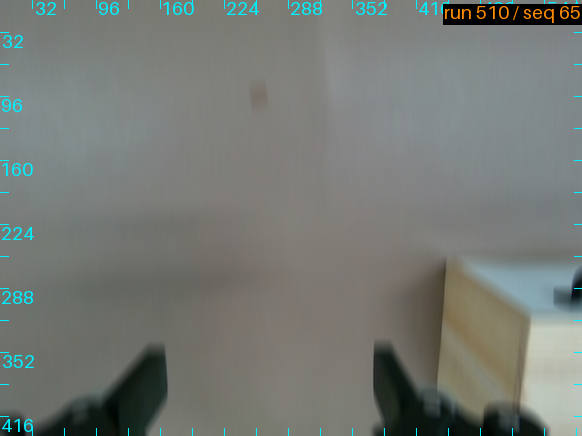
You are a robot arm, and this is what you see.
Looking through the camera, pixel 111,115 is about 51.3 cm away.
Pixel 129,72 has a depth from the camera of 50.2 cm.
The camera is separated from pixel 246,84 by 50.5 cm.
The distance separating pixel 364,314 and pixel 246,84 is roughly 40.1 cm.
